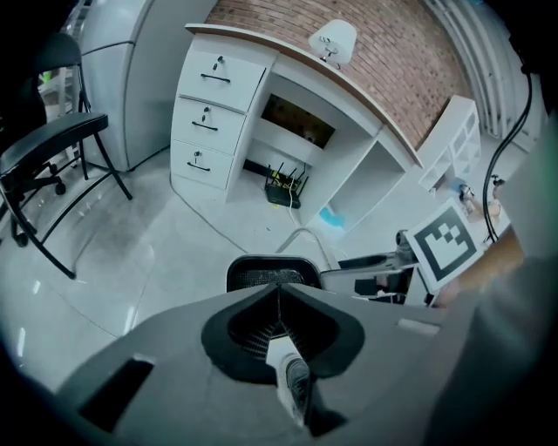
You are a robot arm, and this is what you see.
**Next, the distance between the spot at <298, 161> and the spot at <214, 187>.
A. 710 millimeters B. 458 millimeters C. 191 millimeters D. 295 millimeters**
A. 710 millimeters

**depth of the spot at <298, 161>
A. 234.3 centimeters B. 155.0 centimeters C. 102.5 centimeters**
C. 102.5 centimeters

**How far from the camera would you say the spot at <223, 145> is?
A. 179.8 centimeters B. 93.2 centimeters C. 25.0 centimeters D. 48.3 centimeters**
D. 48.3 centimeters

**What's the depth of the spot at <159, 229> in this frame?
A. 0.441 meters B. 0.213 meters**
A. 0.441 meters

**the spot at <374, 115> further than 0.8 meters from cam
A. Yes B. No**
B. No

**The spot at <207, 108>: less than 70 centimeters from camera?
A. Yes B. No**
A. Yes

